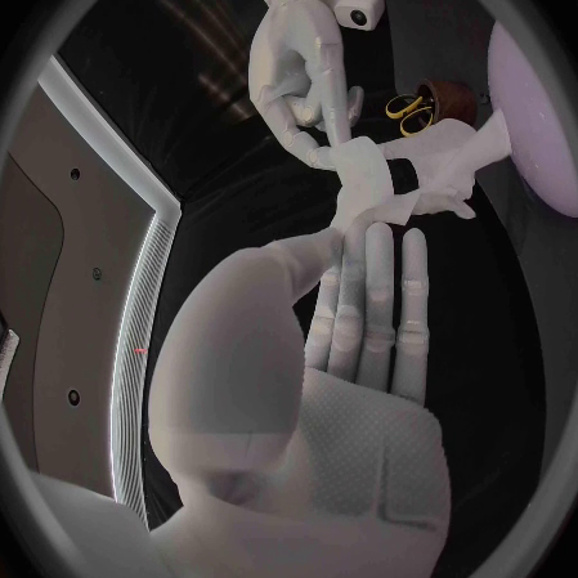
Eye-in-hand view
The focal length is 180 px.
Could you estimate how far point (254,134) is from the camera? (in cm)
90.6
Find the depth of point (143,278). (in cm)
95.6
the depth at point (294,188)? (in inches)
28.6
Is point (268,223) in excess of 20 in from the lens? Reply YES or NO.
YES
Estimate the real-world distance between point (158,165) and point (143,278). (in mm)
684
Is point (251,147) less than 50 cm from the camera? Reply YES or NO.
NO
